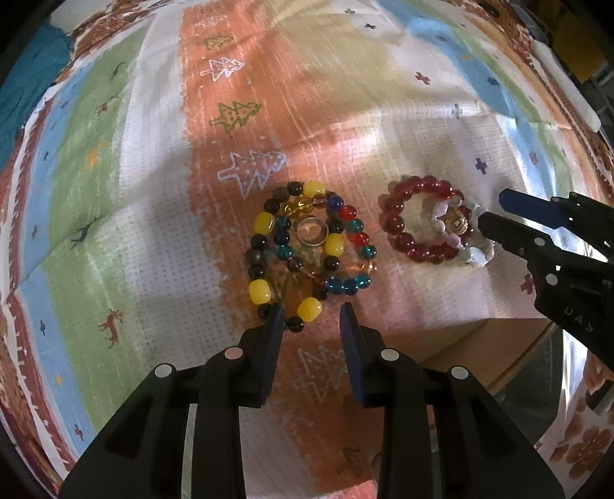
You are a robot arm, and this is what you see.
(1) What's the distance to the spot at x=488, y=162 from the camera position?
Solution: Approximately 6.3 inches.
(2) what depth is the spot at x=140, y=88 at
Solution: Approximately 5.8 inches.
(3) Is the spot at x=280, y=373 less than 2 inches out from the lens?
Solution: No.
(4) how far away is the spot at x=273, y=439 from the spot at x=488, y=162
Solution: Approximately 10.9 inches.
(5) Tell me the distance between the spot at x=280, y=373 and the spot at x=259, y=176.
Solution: Approximately 4.6 inches.
